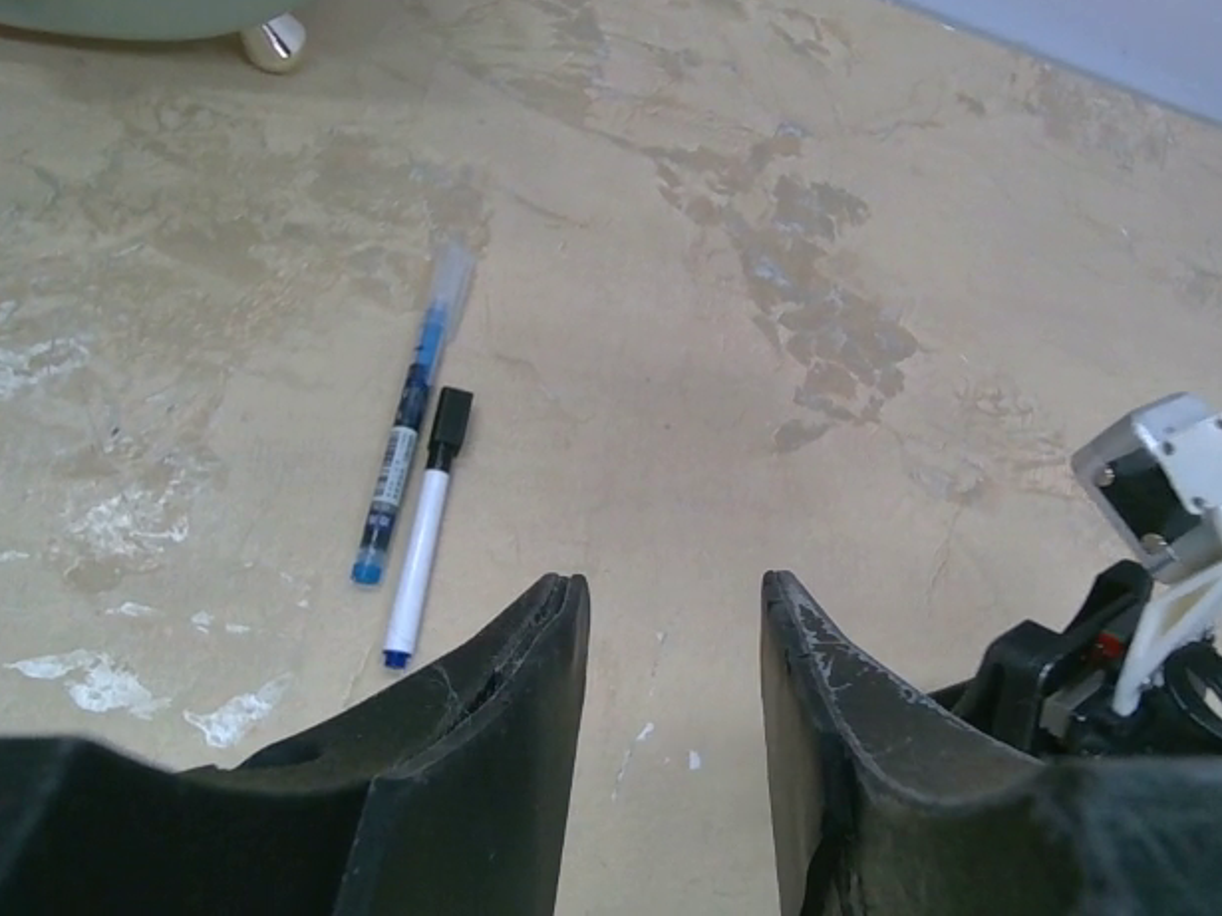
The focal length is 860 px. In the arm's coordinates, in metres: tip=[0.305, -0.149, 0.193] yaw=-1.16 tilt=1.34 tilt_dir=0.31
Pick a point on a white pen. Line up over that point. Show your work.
White pen: pixel (450, 420)
Spot straight below the gripper: (482, 733)
Error right in the image ≈ -0.029 m
Error up in the image ≈ 0.110 m
Image right, in the arm's axes = (cos(yaw), sin(yaw)) = (cos(-1.16), sin(-1.16)) = (0.399, -0.917)
Image up, in the arm's axes = (-sin(yaw), cos(yaw)) = (0.917, 0.399)
Move = error right × image right + error up × image up = -0.029 × (0.399, -0.917) + 0.110 × (0.917, 0.399) = (0.089, 0.070) m
Target = tip + move = (0.305, -0.149) + (0.089, 0.070) = (0.394, -0.079) m
Distance to move = √(0.089² + 0.070²) = 0.113 m
Lined up before the move (within 0.02 m)? 0.113 ≥ 0.02, so no
